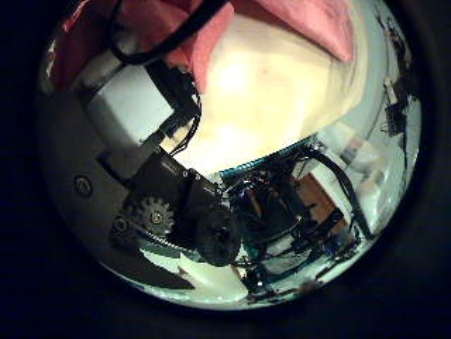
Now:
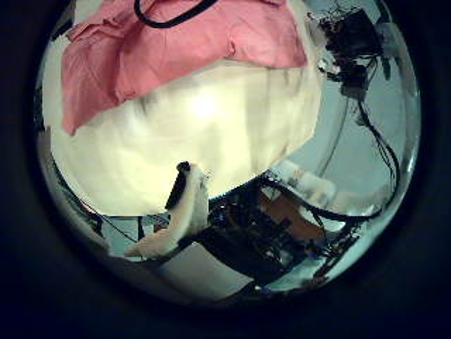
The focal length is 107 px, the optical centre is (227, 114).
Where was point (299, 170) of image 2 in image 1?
[355, 137]
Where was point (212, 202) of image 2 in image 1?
[231, 176]
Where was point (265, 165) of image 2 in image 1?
[319, 122]
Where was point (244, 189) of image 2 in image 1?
[279, 161]
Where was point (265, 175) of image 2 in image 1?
[308, 144]
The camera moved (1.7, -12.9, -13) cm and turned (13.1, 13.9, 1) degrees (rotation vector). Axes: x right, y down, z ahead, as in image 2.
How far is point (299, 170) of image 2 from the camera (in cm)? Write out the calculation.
Same point in image 1: (355, 137)
Lens distortion: too large to triangulate
Depth ≈ 36.2 cm
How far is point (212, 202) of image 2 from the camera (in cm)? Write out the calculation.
Same point in image 1: (231, 176)
Lens distortion: too large to triangulate
Depth ≈ 35.8 cm
